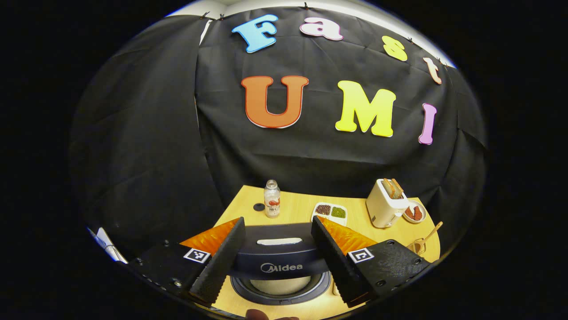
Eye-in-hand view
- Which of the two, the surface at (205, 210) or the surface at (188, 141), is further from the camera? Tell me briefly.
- the surface at (205, 210)
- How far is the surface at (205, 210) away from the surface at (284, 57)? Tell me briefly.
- Roughly 108.8 centimeters.
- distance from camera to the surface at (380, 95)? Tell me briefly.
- About 53.4 centimeters.
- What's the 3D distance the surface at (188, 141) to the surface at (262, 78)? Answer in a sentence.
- That's roughly 50.2 centimeters.
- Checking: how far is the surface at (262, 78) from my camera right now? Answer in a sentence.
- The surface at (262, 78) sits about 55.3 centimeters away.
